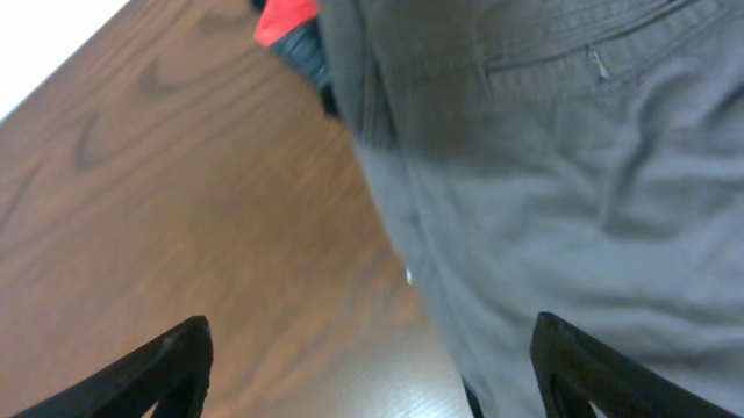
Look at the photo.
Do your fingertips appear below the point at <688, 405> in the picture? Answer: No
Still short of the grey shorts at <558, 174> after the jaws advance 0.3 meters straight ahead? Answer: No
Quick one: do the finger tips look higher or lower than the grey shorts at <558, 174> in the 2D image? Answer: Lower
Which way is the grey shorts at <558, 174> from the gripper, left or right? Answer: right
